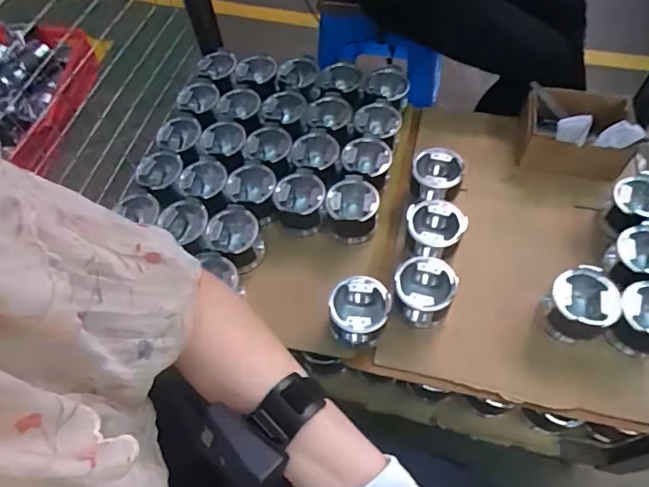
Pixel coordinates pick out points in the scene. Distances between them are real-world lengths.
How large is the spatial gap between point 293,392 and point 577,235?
0.808 meters

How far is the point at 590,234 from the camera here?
0.936m

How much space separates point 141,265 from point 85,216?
0.054 metres

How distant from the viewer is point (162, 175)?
3.258 ft

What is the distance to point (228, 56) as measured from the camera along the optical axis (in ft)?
3.629

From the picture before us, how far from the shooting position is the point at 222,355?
37.7cm

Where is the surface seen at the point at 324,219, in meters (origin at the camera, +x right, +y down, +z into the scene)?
(0.000, -0.046, 0.909)

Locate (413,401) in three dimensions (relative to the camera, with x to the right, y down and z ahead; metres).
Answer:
(0.166, 0.297, 0.880)

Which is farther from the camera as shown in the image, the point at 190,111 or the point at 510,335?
the point at 190,111

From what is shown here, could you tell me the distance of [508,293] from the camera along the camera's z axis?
922 millimetres

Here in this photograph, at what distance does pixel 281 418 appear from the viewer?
347 mm

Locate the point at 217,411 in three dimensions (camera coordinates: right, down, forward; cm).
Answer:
(-7.8, 12.2, 34.0)

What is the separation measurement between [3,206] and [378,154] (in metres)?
0.775

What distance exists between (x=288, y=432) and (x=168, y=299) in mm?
131

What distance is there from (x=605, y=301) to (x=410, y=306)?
303 mm

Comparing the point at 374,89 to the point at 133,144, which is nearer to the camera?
the point at 133,144

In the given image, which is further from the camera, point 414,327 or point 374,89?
point 374,89

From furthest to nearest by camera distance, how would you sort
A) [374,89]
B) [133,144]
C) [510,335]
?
[374,89], [133,144], [510,335]

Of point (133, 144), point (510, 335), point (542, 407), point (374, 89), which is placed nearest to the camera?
point (542, 407)

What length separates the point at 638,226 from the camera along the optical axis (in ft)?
2.617

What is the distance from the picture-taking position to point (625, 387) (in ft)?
2.582

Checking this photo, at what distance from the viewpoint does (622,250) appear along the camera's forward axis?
2.641 ft

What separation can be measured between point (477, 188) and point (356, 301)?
0.422 metres
